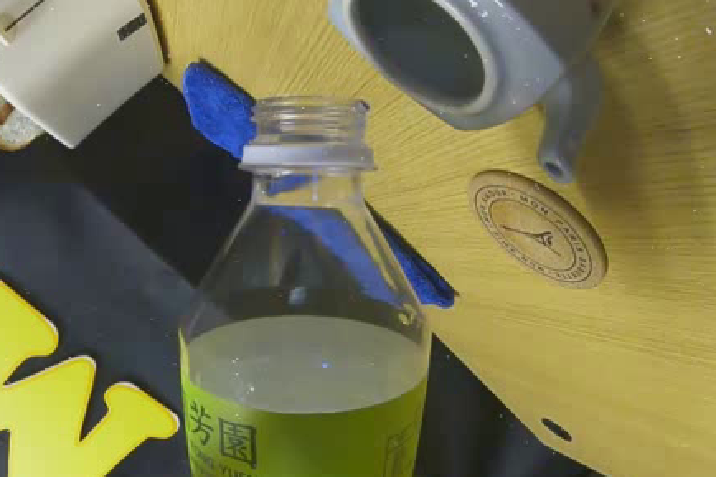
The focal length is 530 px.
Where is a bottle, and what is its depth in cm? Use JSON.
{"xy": [306, 327], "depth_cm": 10.4}
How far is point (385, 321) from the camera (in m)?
0.11
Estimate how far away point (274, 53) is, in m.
0.34
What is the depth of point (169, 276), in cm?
58.0
